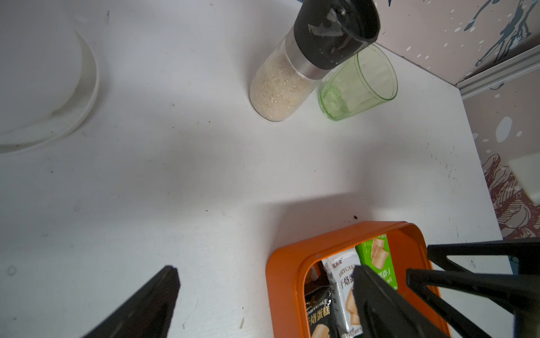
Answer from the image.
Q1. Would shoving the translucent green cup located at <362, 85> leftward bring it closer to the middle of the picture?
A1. yes

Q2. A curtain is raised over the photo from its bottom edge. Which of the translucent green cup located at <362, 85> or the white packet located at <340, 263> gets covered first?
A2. the white packet

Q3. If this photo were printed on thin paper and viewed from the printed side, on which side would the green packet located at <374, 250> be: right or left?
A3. right

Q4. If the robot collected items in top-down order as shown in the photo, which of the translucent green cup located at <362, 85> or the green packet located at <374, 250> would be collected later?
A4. the green packet

